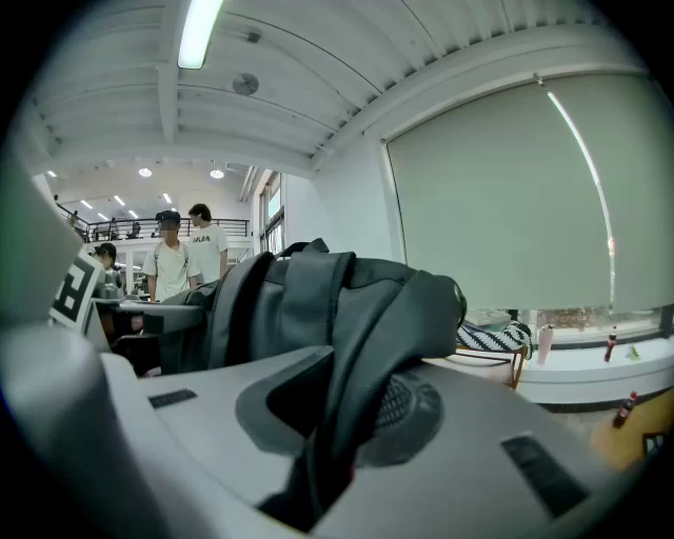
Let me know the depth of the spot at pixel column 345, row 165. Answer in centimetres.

172.0

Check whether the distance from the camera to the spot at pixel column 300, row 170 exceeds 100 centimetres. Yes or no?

Yes.

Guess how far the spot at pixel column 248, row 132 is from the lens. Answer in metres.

1.387

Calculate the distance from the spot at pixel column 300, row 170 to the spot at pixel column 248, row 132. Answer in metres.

0.866

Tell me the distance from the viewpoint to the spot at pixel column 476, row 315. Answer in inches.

27.9

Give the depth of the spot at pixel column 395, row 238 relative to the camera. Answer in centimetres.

140.6

